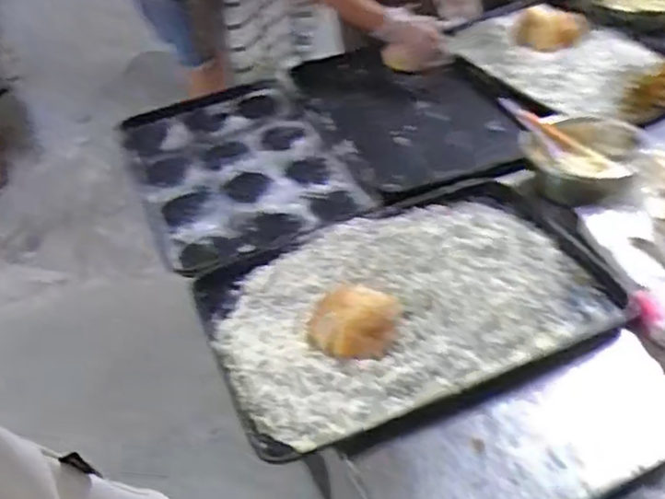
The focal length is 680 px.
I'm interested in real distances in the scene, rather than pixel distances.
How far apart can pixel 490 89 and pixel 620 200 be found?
0.448m

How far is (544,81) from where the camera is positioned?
56.34 inches

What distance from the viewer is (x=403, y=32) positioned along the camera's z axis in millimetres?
1450

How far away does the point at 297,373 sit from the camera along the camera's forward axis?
3.036 feet

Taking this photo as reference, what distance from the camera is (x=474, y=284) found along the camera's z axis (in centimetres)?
103.0

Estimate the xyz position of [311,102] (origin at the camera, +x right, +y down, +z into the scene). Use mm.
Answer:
(-44, -313, 1457)

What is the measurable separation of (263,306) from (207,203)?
0.981 feet

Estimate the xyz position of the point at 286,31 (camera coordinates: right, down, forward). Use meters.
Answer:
(-0.165, -0.790, 2.476)

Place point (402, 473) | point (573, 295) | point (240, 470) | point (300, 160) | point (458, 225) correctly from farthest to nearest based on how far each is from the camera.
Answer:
point (240, 470) > point (300, 160) > point (458, 225) > point (573, 295) > point (402, 473)

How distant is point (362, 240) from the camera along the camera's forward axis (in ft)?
3.639

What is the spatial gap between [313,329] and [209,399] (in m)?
0.882

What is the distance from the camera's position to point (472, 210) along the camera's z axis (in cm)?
116.8

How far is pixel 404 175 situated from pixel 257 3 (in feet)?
4.319

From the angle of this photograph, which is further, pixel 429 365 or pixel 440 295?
pixel 440 295

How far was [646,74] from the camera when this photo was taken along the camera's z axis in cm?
142.4

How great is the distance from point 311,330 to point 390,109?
668 millimetres

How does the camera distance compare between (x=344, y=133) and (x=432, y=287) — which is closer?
(x=432, y=287)

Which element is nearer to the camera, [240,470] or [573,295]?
[573,295]

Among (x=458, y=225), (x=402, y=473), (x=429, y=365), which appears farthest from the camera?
(x=458, y=225)

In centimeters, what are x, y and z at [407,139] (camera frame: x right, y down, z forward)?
(15.0, -22.0, 136.7)

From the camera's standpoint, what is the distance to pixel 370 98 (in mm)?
1504

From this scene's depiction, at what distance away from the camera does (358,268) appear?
1.086 metres

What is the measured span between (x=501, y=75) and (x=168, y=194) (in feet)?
2.440
